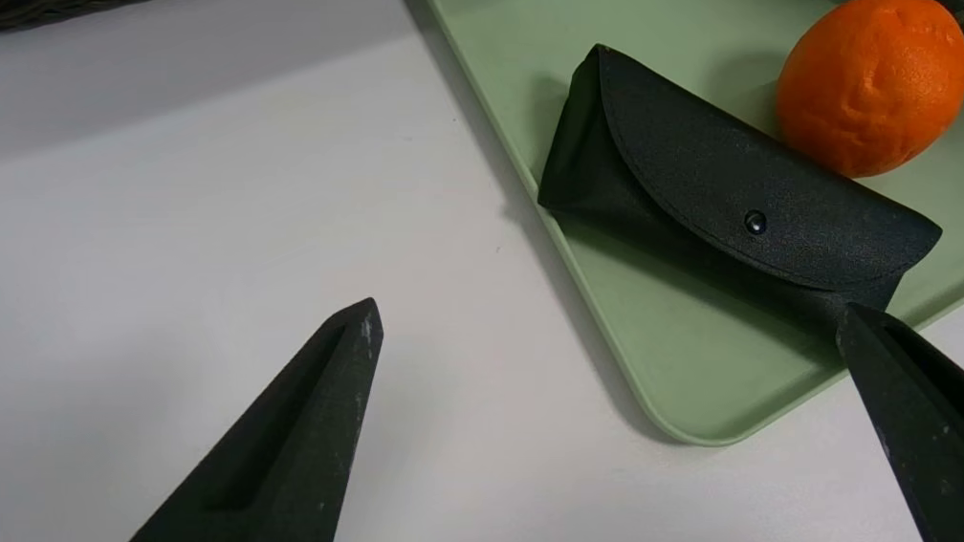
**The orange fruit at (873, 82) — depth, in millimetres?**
~243 millimetres

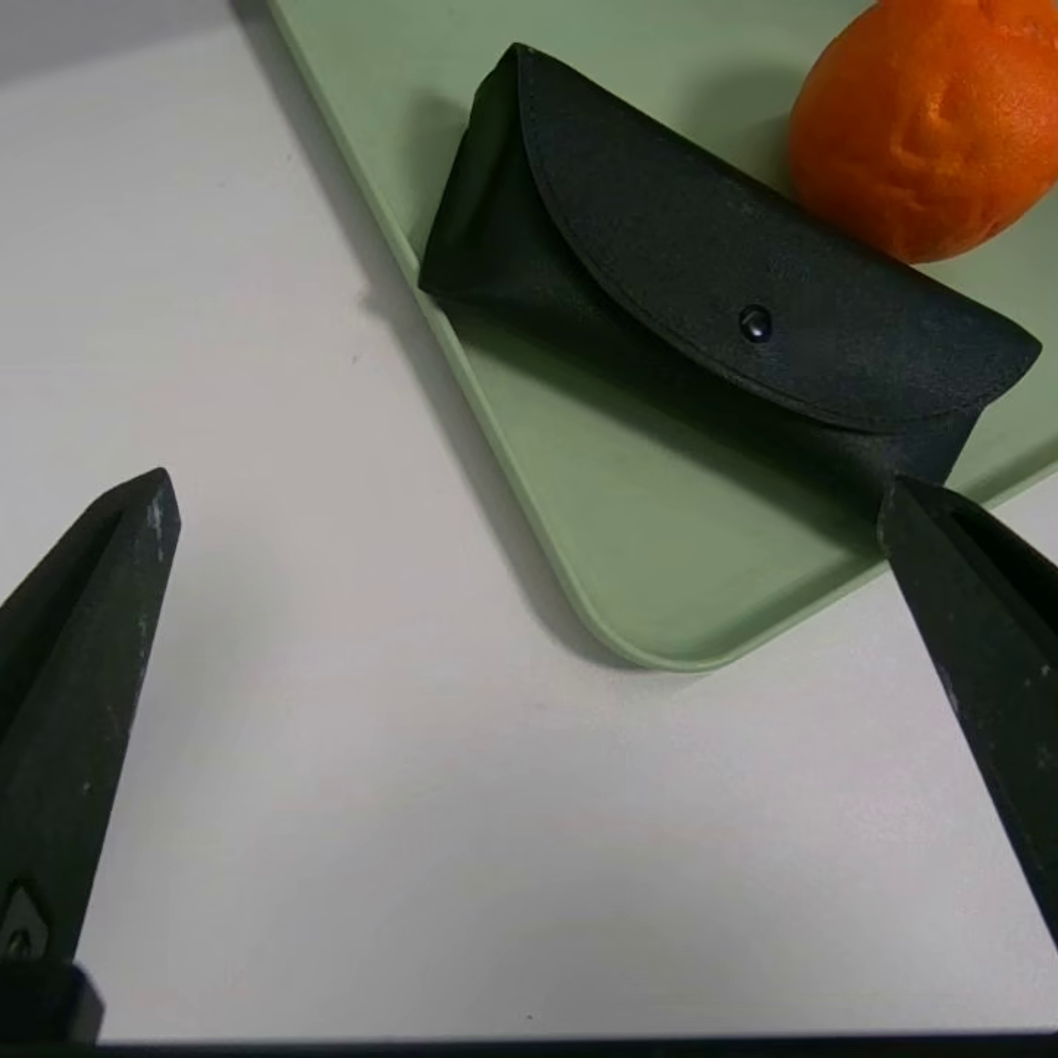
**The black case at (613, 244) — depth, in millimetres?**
~237 millimetres

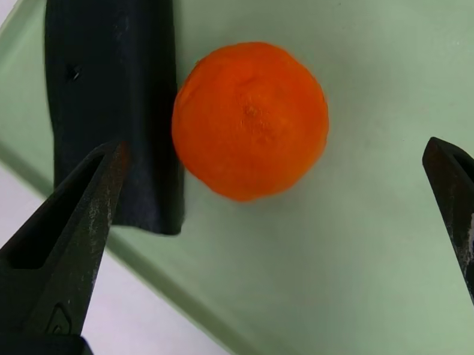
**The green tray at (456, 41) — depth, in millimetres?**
~211 millimetres

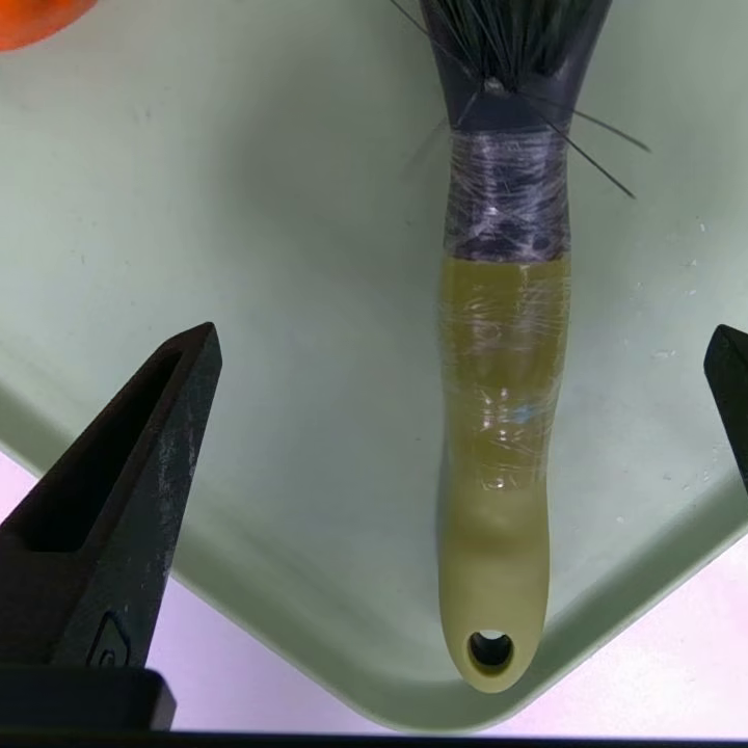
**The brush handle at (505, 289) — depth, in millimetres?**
~136 millimetres

